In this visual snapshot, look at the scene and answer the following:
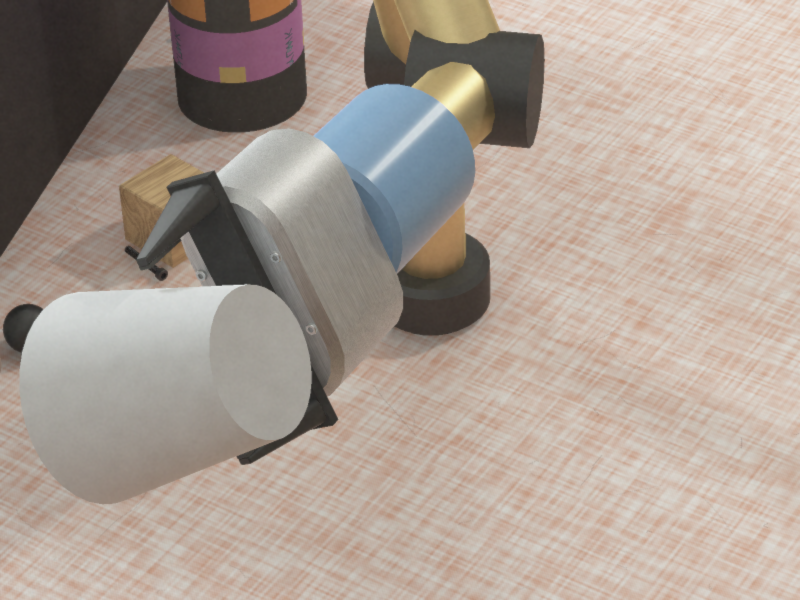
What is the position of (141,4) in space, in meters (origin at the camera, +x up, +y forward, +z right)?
(0.205, 1.802, -0.179)

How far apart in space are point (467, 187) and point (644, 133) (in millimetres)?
567

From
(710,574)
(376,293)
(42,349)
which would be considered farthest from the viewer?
(710,574)

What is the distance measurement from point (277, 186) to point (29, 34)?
600 mm

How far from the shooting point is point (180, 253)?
1.611 meters

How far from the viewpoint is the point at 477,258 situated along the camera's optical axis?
5.102 ft

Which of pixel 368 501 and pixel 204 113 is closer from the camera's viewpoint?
pixel 368 501

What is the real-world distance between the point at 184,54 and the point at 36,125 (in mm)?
115

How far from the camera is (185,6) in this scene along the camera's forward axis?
65.91 inches

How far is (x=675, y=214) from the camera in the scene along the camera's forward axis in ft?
5.380

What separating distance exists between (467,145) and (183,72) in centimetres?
59.2

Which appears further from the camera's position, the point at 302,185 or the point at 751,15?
the point at 751,15

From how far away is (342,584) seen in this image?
54.97 inches

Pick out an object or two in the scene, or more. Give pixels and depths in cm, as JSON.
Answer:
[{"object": "bolt", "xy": [156, 270], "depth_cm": 160.3}]

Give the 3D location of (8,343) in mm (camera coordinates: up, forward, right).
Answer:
(-26, 1544, -233)

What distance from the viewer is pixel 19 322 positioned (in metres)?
1.535

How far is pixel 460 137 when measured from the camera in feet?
3.777

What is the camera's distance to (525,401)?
1.506 m
